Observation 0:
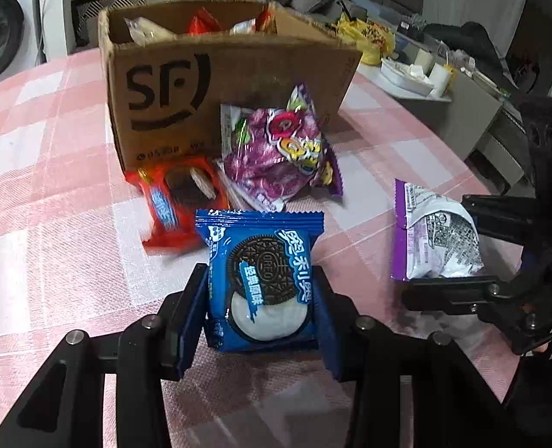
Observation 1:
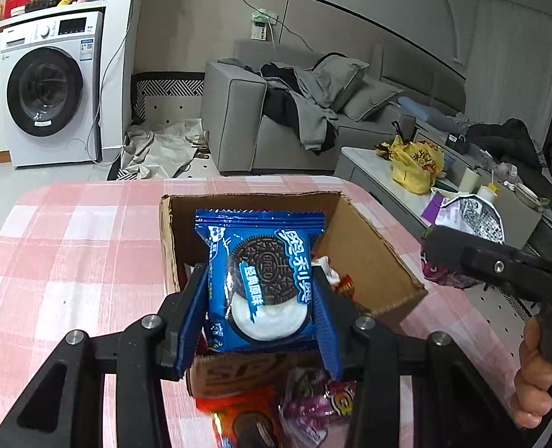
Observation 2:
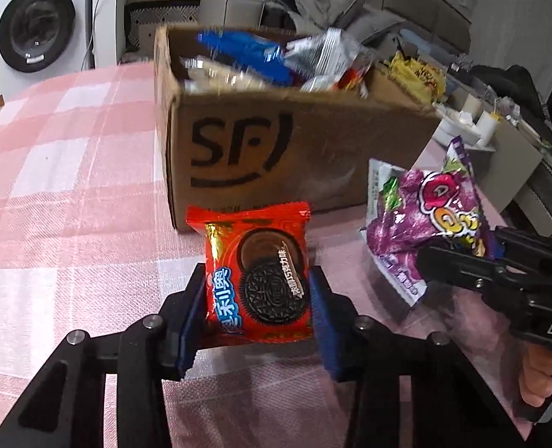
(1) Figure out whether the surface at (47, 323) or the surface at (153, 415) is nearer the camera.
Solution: The surface at (153, 415)
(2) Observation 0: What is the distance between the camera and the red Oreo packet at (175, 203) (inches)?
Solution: 6.6 inches
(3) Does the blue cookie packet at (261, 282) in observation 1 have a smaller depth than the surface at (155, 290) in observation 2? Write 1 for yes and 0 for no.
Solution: 1
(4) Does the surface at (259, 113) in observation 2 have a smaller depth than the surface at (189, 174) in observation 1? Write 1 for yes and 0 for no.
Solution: 1
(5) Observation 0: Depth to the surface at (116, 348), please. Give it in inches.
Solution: 2.6 inches
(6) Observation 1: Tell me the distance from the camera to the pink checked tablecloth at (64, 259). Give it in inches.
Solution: 12.0 inches
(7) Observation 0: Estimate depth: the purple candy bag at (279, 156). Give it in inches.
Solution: 8.0 inches
